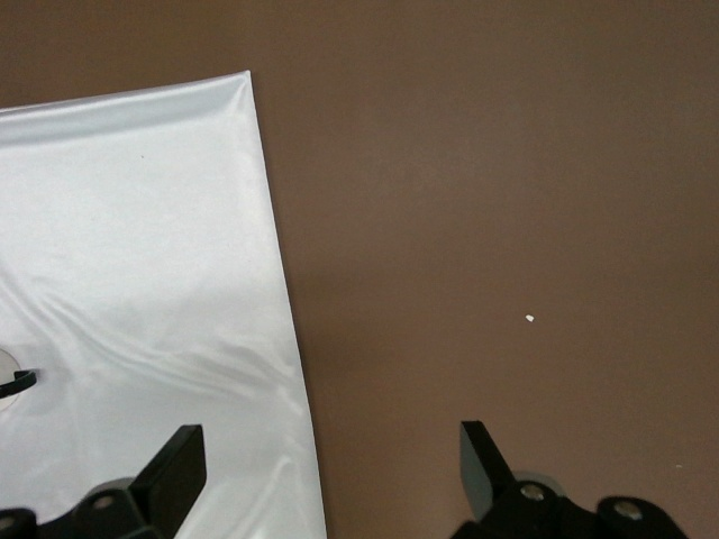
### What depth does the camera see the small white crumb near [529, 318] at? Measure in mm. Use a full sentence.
The camera sees the small white crumb near [529, 318] at a depth of 561 mm.

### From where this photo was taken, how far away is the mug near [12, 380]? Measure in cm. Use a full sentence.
The distance from the camera to the mug near [12, 380] is 53.6 cm.

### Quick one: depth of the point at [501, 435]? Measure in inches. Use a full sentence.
Looking through the camera, the point at [501, 435] is about 22.8 in away.

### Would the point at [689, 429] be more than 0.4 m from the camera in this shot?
yep

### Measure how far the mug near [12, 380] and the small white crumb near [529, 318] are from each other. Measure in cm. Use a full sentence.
The 3D distance between the mug near [12, 380] and the small white crumb near [529, 318] comes to 65.6 cm.

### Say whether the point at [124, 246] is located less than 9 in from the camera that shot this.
nope

